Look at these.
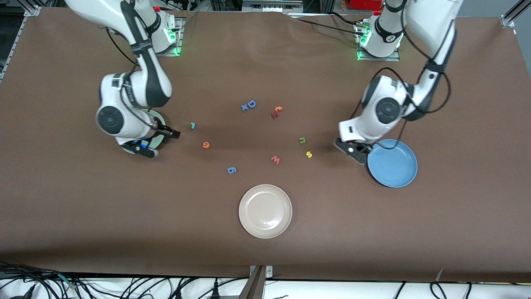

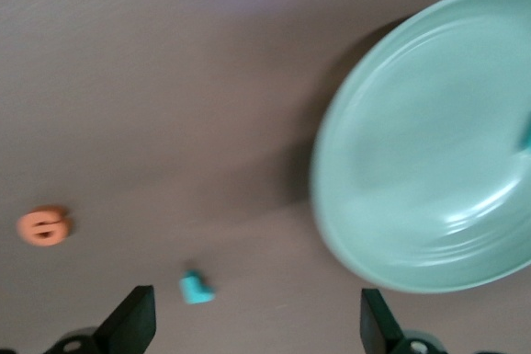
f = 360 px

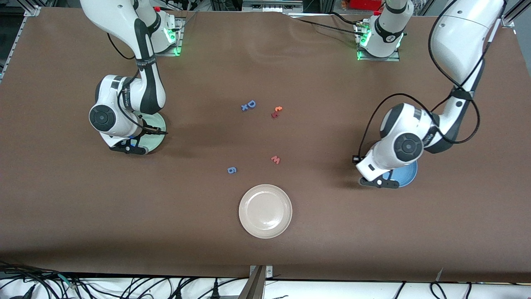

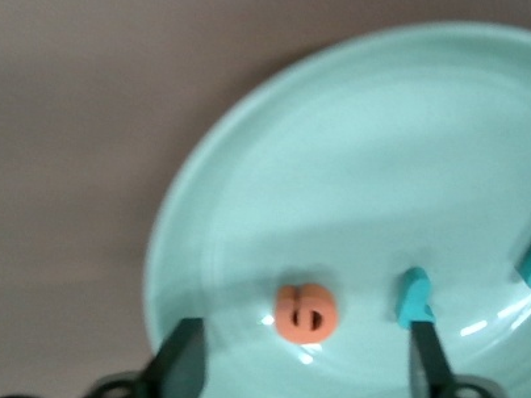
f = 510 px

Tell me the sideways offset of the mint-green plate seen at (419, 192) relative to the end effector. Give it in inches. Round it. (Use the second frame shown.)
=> right 4 inches
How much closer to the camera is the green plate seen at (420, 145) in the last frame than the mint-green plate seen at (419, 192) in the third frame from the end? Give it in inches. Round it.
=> 2 inches
